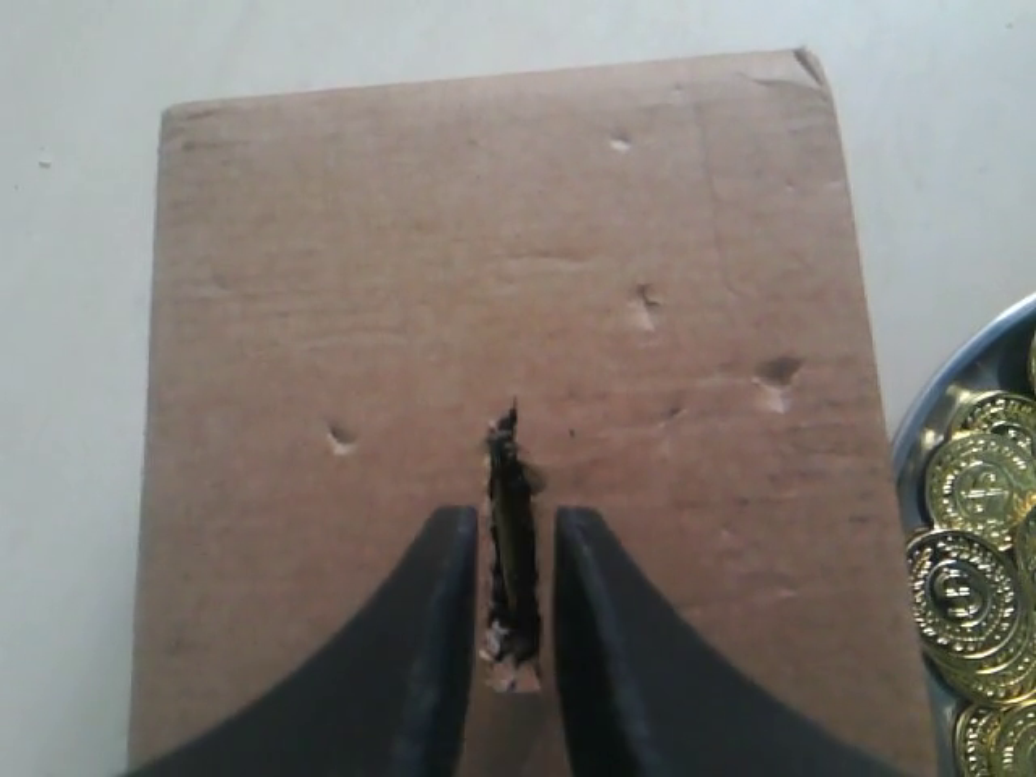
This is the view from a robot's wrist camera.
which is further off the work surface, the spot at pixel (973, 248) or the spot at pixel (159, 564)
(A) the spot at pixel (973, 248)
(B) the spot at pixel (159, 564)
(B) the spot at pixel (159, 564)

